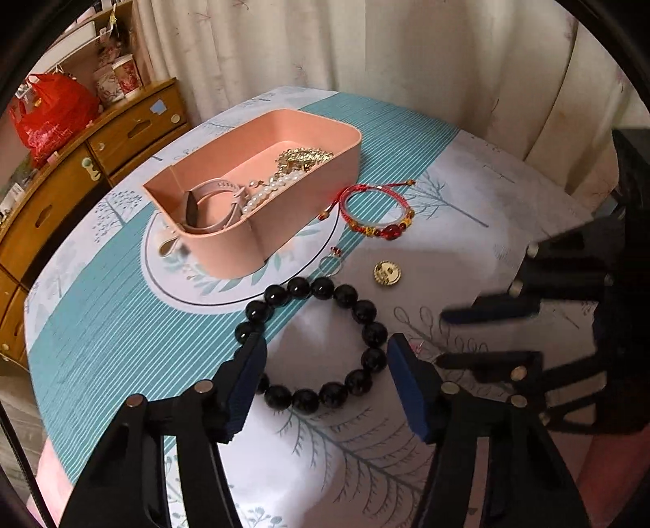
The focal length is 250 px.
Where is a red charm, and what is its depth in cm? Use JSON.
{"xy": [391, 232], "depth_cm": 18.0}
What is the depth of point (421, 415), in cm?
7.0
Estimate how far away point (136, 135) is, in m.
0.52
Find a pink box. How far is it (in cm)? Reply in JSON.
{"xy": [244, 154], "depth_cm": 24.6}
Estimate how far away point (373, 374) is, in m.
0.14
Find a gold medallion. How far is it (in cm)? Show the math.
Location: (386, 272)
Edge pixels: (373, 273), (401, 273)
Span in pixels = 401 - 373 = 28 px
Actual span: about 2.0 cm
Depth = focal length * actual span / span in pixels = 250 * 2.0 / 28 = 17.9 cm
